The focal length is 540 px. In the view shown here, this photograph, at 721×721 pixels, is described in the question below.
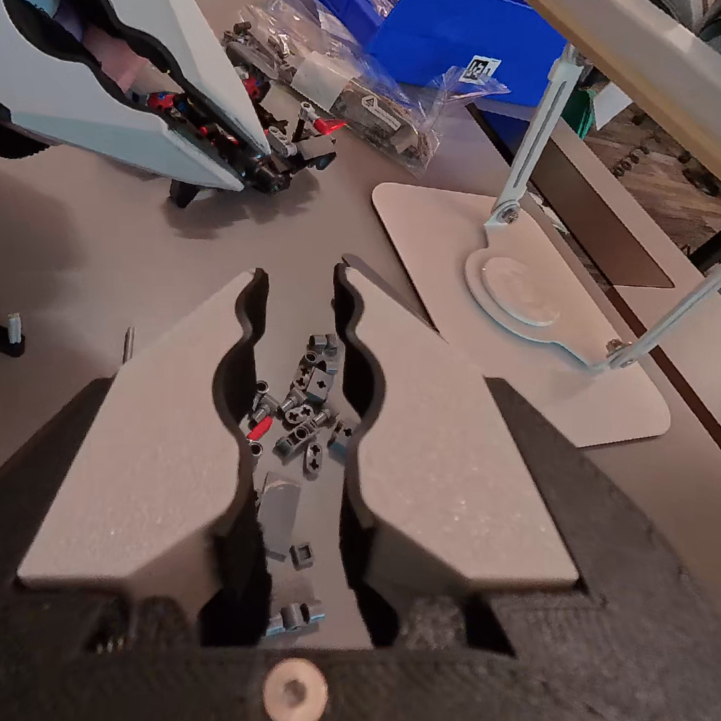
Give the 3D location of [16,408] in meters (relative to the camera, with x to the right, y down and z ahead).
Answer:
(-0.138, 0.019, 0.200)

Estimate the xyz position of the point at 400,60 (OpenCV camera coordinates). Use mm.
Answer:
(35, -294, 513)

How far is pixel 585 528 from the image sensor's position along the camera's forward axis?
0.075 meters

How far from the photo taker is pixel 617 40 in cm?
26.6

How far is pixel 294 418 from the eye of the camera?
255 millimetres

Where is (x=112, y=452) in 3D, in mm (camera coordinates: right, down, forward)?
(-37, 14, 76)

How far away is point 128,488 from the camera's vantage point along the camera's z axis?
0.072 m

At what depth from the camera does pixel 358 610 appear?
0.222m

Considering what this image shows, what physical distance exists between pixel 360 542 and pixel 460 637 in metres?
0.022

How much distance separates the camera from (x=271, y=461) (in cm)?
24.0

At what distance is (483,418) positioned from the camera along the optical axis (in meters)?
0.090

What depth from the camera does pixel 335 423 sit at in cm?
26.8

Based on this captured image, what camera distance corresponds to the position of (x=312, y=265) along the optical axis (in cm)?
32.7
